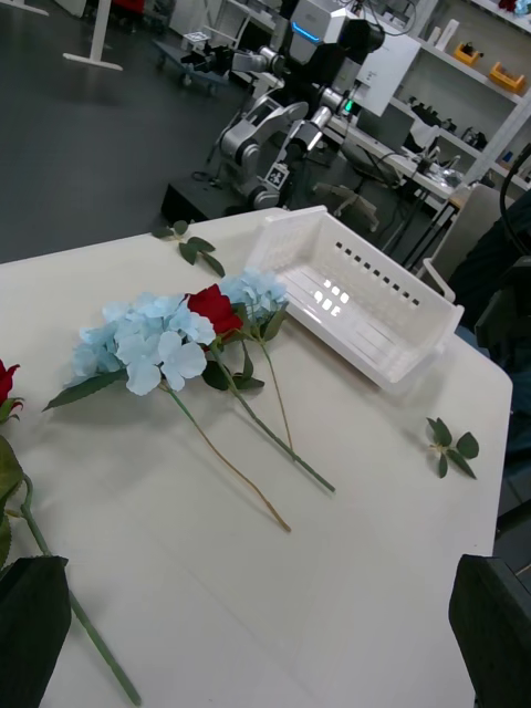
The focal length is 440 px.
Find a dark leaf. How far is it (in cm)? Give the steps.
Pixel: (467, 446)
Opposite edges: (460, 438), (477, 455)
Apparent size = sqrt((477 - 460)^2 + (455 - 438)^2) = 24 px
Real size: about 3.9 cm
Distance = focal length * real size / apparent size = 440 * 3.9 / 24 = 71.5 cm
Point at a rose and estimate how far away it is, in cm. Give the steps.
Pixel: (220, 311)
Opposite edges: (202, 291), (227, 335)
Apparent size = sqrt((227 - 202)^2 + (335 - 291)^2) = 51 px
Real size: about 6.3 cm
Distance = focal length * real size / apparent size = 440 * 6.3 / 51 = 54.4 cm
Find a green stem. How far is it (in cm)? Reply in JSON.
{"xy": [310, 470], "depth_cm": 53.4}
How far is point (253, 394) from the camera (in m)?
0.592
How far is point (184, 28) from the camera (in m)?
5.823
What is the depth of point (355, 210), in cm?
382.3
